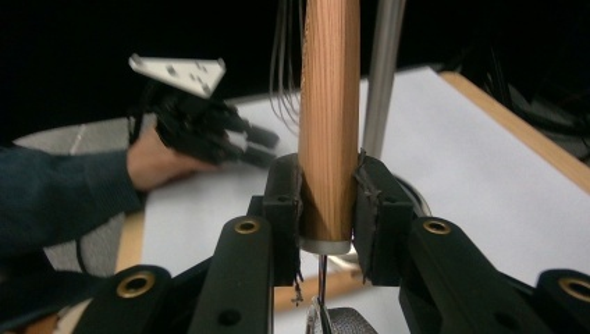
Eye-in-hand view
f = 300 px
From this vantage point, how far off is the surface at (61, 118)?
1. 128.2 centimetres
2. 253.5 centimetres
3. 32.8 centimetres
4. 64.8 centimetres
1
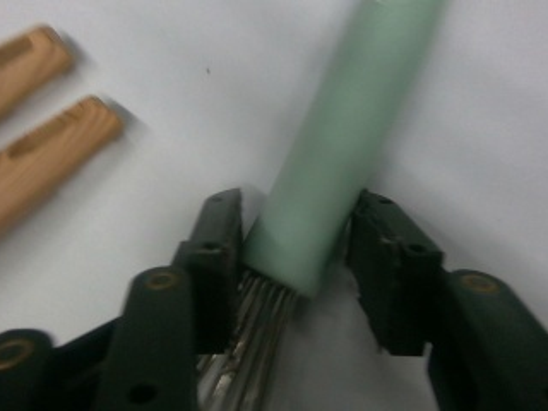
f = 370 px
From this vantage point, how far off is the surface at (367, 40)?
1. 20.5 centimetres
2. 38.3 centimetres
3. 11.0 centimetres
3
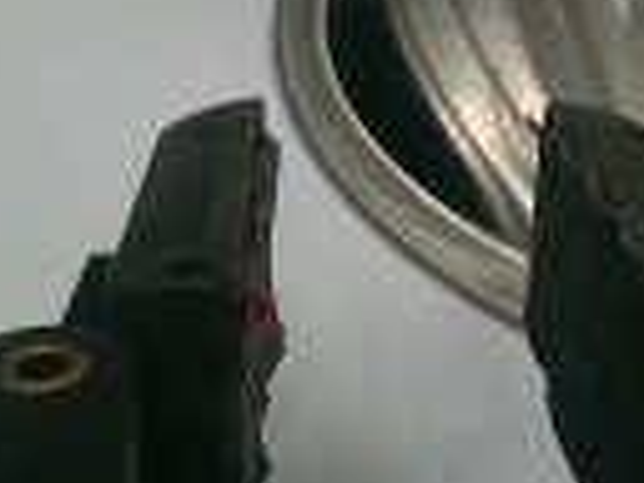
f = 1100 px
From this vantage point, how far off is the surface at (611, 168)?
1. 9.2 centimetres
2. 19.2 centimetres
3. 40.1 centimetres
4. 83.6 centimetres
1
